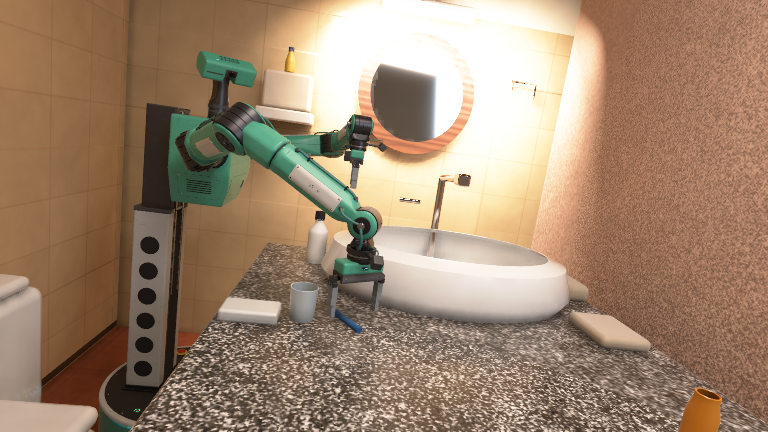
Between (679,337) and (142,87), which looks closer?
(679,337)

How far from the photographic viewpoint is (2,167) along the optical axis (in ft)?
5.15

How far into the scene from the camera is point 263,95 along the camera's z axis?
228.7 centimetres

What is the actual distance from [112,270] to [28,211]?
2.675 feet

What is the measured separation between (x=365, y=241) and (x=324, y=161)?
5.437 feet

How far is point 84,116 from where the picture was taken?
2.02 meters

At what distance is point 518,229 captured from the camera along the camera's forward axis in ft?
8.93

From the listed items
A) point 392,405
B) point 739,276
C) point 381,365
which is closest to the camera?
point 392,405

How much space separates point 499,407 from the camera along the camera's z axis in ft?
2.53

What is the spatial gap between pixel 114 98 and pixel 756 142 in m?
2.71

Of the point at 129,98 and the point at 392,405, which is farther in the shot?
the point at 129,98

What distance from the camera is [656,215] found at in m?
1.49

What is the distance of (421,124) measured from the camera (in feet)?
8.18

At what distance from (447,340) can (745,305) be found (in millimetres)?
826

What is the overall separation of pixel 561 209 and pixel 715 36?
963 millimetres

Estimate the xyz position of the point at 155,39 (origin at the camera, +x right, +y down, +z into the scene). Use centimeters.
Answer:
(-125.1, -96.7, 233.4)

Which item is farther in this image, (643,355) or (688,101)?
(688,101)

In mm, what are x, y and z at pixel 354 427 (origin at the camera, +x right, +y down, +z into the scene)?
(-46, 328, 661)

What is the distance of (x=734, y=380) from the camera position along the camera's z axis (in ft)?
3.75

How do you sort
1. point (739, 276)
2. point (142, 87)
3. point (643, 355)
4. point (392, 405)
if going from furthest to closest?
point (142, 87) → point (739, 276) → point (643, 355) → point (392, 405)

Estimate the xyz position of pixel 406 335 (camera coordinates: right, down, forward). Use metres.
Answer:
(0.053, 0.283, 1.009)

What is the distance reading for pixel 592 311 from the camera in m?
1.38

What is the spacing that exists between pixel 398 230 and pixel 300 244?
1.17 metres
